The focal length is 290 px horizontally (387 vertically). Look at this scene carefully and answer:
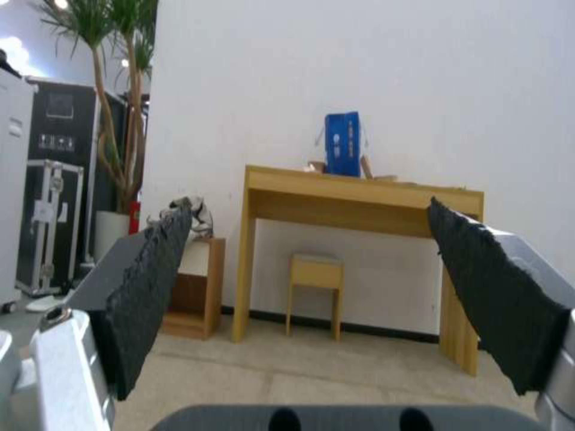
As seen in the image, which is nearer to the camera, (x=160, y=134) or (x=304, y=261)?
(x=304, y=261)

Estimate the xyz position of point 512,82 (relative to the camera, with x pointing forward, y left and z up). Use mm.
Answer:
(2108, -1623, 724)

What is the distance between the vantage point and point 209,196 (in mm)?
2231

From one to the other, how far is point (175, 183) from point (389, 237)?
1645 millimetres

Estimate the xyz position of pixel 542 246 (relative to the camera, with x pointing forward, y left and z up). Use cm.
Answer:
(202.5, -176.8, -16.5)

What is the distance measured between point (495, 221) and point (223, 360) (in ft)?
6.363

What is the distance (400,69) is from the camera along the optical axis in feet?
7.120

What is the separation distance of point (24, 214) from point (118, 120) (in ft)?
3.648

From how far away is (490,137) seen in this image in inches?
82.66

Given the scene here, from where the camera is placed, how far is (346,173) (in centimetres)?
176.6

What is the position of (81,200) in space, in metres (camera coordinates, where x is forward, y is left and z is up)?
(2.588, 1.843, 0.097)

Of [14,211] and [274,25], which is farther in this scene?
[274,25]

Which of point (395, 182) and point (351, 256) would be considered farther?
point (351, 256)

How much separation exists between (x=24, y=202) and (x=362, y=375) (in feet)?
7.920

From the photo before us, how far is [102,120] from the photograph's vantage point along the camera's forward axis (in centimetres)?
265.6

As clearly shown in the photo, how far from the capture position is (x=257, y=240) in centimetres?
220.0

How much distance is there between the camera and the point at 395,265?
2.117 metres

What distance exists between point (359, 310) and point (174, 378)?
1325 mm

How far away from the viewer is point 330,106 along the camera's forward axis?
7.194ft

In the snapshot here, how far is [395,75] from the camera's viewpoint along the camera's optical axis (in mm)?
2171

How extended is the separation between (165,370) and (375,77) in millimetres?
1977
